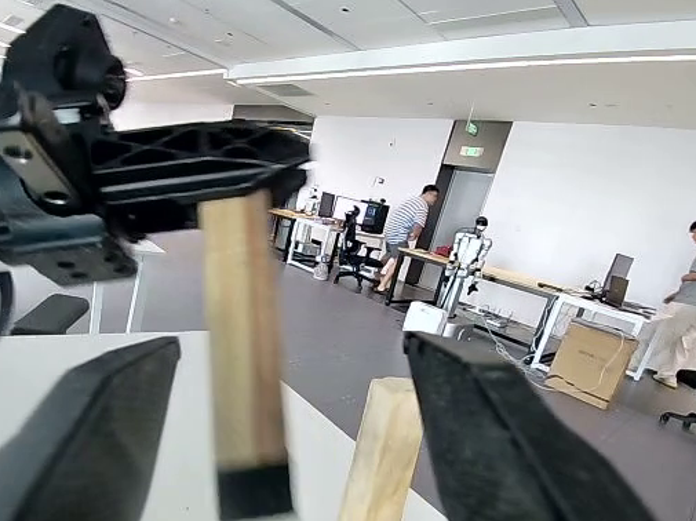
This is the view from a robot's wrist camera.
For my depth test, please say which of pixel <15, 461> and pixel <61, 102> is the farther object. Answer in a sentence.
Comparing how far pixel <15, 461> and pixel <61, 102> are from the camera, the farther is pixel <61, 102>.
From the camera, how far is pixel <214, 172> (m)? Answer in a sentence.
From where the picture was taken, pixel <214, 172> is about 0.147m away.
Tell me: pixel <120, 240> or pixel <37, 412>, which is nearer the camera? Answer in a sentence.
In the depth comparison of pixel <120, 240> and pixel <37, 412>, the closer one is pixel <37, 412>.
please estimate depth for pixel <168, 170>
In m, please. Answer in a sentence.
Pixel <168, 170> has a depth from the camera of 0.147m.
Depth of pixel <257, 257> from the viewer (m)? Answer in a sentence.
The depth of pixel <257, 257> is 0.140m.
